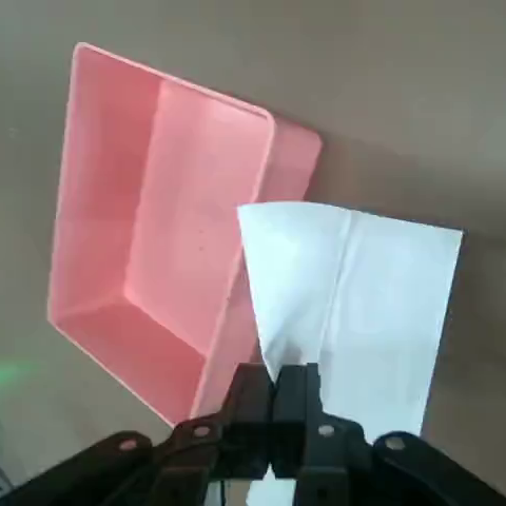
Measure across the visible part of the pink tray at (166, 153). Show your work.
Physical size: about 32.9 cm
Opposite edges: (107, 369), (202, 87)
Size in the image = sqrt((202 - 107)^2 + (369 - 87)^2) = 298 px
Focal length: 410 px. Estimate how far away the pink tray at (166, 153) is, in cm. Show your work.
Distance from the camera = focal length * physical size / size in the image = 410 * 32.9 / 298 = 45.3 cm
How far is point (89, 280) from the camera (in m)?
0.509
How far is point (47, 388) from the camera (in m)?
0.724
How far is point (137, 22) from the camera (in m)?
0.475
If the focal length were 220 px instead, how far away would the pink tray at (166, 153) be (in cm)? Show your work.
Distance from the camera = focal length * physical size / size in the image = 220 * 32.9 / 298 = 24.3 cm
